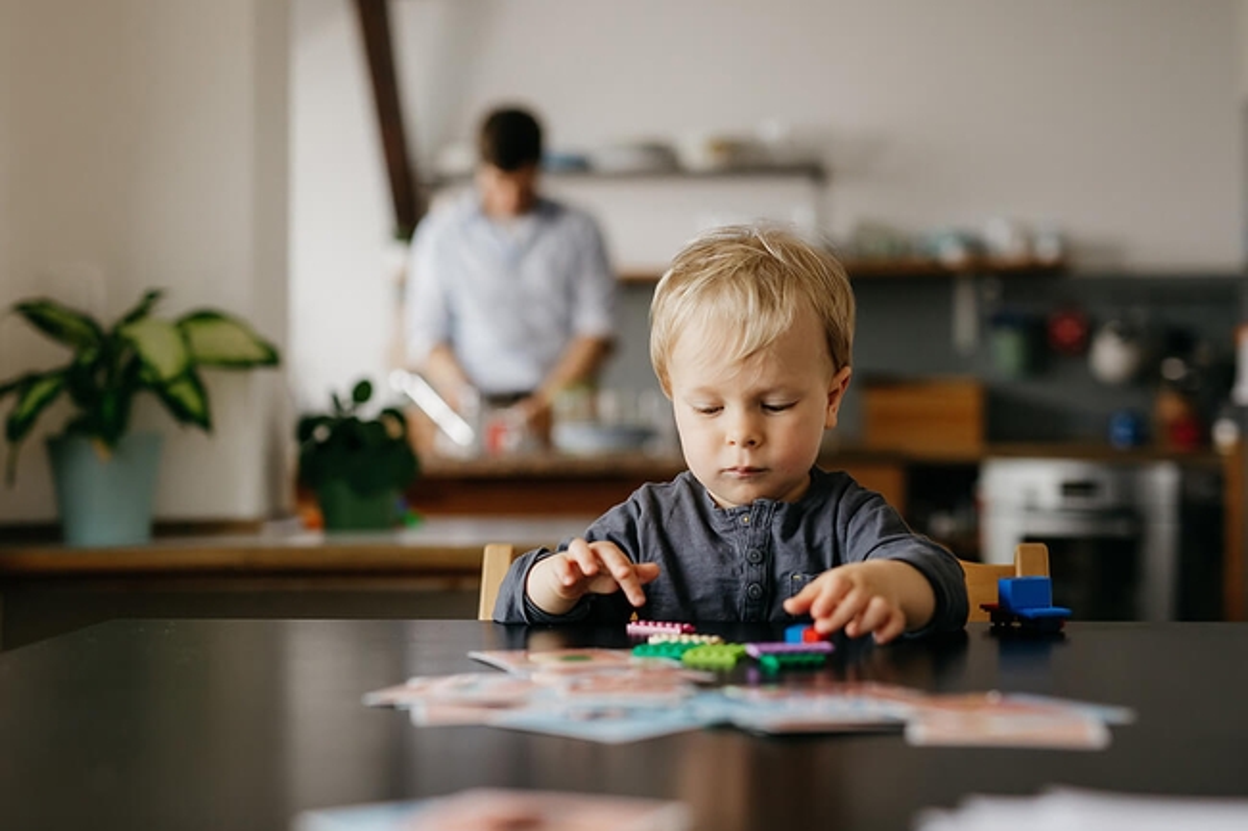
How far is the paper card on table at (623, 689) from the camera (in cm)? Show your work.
Edge pixels: (551, 687), (695, 687)
Actual size: about 7.9 cm
Size in pixels = 695 - 551 = 144 px
Focal length: about 1490 px
Distance from the camera = focal length * actual size / size in pixels = 1490 * 7.9 / 144 = 81.7 cm
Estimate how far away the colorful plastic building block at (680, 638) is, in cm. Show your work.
Edge pixels: (647, 638), (721, 639)
Actual size: about 5.0 cm
Size in pixels = sqrt((721 - 647)^2 + (639 - 638)^2) = 74 px
Distance from the camera = focal length * actual size / size in pixels = 1490 * 5.0 / 74 = 100.7 cm
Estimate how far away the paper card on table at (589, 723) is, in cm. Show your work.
Edge pixels: (494, 725), (708, 719)
Actual size: about 10.4 cm
Size in pixels = sqrt((708 - 494)^2 + (725 - 719)^2) = 214 px
Distance from the camera = focal length * actual size / size in pixels = 1490 * 10.4 / 214 = 72.4 cm
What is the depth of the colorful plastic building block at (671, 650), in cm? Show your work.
Edge pixels: (631, 652), (702, 644)
Actual size: about 4.5 cm
Size in pixels = sqrt((702 - 631)^2 + (652 - 644)^2) = 71 px
Distance from the camera = focal length * actual size / size in pixels = 1490 * 4.5 / 71 = 94.4 cm
